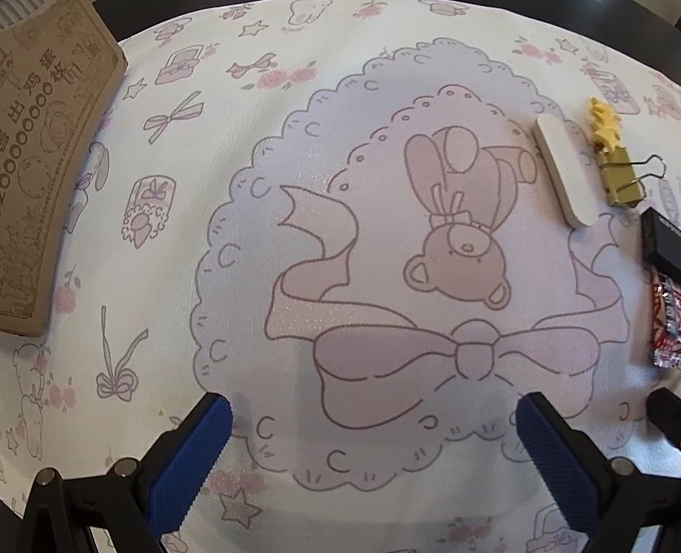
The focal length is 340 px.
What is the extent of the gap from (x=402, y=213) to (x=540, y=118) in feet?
0.302

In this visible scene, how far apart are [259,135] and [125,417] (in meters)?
0.148

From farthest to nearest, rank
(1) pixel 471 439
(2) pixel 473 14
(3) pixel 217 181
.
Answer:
(2) pixel 473 14
(3) pixel 217 181
(1) pixel 471 439

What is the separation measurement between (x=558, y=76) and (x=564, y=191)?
0.100 metres

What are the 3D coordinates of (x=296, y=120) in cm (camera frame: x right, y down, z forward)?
(-2.3, -7.6, 15.2)

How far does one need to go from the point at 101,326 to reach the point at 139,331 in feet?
0.090

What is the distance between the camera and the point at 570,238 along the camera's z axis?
0.128 m

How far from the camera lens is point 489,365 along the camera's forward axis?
0.118m

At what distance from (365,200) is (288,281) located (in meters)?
0.046

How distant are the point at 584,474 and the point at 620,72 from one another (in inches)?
11.08

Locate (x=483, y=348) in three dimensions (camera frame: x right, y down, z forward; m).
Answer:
(0.055, 0.028, 0.120)

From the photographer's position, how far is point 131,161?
157mm

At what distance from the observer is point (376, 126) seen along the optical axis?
0.148m

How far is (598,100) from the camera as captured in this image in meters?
0.144

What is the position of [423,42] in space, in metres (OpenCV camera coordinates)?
(0.046, -0.142, 0.163)

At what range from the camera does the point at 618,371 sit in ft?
0.364

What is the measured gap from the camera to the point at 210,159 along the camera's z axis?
0.493ft

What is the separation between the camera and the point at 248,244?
0.138 meters

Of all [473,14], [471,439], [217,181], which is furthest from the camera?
[473,14]

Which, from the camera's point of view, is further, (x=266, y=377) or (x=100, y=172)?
(x=100, y=172)

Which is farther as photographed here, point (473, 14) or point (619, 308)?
point (473, 14)

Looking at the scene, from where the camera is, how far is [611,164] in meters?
0.128
